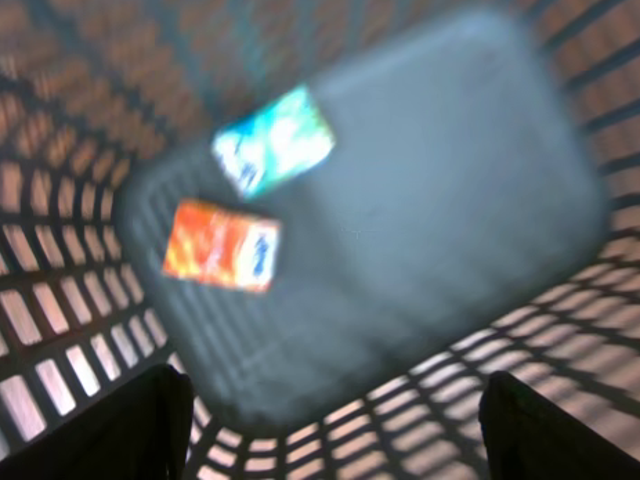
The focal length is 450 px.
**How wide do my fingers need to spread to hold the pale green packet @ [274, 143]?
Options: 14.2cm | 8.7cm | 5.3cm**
5.3cm

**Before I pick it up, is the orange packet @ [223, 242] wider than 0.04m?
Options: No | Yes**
Yes

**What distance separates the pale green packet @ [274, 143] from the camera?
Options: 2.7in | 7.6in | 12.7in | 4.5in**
12.7in

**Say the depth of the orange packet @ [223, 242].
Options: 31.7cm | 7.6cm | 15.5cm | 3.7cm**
31.7cm

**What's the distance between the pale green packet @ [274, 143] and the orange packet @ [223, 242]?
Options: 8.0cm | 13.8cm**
8.0cm

